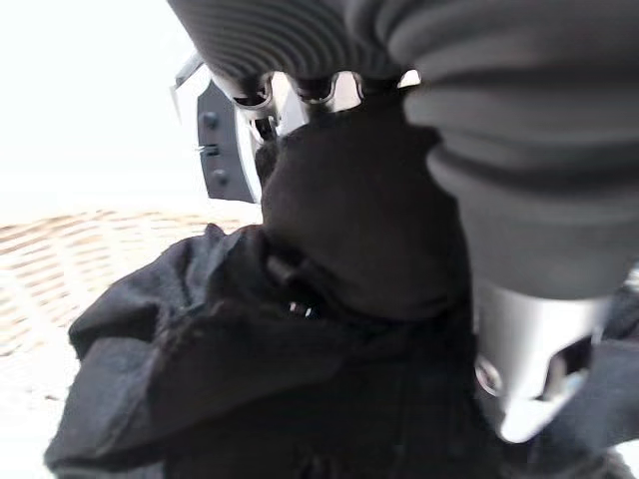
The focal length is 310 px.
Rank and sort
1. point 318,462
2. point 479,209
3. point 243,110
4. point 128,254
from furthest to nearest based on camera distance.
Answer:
point 128,254, point 243,110, point 318,462, point 479,209

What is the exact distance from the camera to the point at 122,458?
0.091m

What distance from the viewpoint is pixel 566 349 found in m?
0.069

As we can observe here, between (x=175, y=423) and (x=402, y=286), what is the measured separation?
83 mm

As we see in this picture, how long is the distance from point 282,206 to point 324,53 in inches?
2.15

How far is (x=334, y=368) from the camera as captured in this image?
10.8 cm

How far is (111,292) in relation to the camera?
127 mm

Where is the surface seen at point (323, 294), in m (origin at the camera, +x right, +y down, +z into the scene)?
(-0.001, 0.014, 0.114)

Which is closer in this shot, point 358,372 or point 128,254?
point 358,372

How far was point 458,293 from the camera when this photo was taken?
0.106 meters

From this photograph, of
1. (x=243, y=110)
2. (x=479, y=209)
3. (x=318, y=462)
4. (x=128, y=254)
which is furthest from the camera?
(x=128, y=254)

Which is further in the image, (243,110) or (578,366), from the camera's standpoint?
(243,110)

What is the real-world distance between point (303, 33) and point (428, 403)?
0.110 metres

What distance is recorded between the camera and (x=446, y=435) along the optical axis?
0.325ft

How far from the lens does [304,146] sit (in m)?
0.118

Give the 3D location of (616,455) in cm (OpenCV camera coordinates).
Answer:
(9.7, 6.6, 10.4)

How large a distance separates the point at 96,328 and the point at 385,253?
0.360 ft

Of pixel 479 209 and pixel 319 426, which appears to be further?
pixel 319 426

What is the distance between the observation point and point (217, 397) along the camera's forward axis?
0.328 feet

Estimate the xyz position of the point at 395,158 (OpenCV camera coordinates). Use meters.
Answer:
(0.024, -0.034, 0.106)

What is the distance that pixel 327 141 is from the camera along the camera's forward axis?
115mm

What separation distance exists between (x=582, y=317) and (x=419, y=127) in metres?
0.068

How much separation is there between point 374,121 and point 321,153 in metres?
0.021
